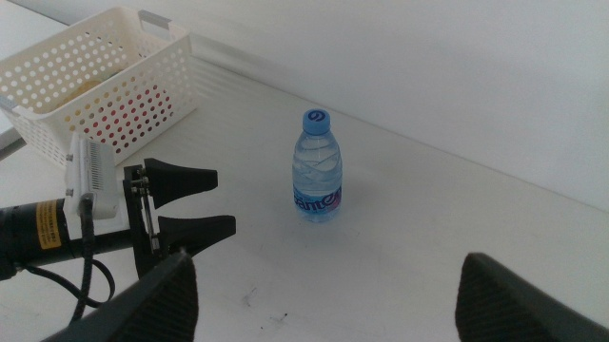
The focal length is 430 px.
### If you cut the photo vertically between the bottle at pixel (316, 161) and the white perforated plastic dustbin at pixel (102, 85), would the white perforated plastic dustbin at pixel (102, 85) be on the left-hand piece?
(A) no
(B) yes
(B) yes

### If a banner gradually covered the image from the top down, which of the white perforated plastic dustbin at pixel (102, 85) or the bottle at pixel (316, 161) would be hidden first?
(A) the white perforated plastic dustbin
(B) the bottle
(A) the white perforated plastic dustbin

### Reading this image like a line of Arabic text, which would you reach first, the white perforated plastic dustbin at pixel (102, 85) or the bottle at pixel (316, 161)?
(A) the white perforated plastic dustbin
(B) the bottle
(B) the bottle

